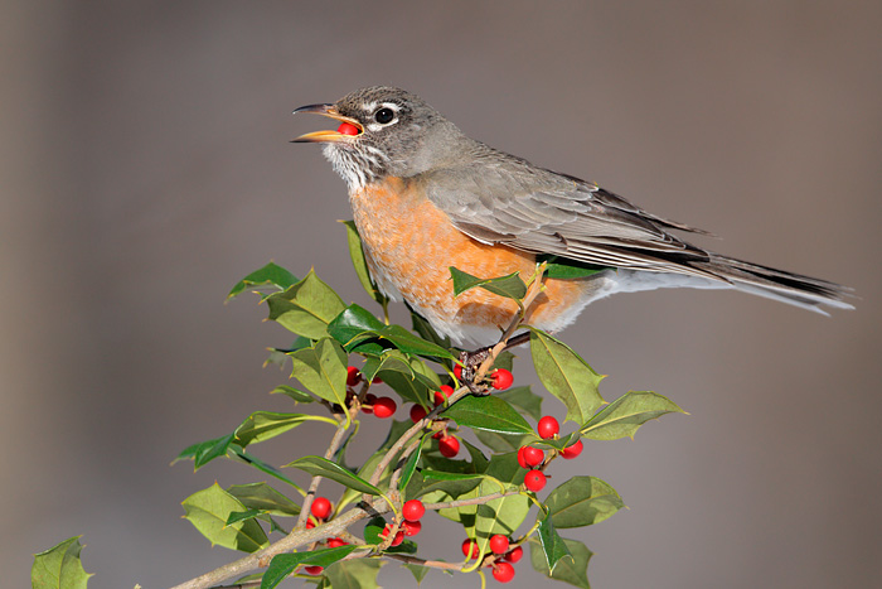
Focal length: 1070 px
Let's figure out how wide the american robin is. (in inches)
3.3 inches.
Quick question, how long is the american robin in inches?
10.2 inches.
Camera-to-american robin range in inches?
18.6 inches.
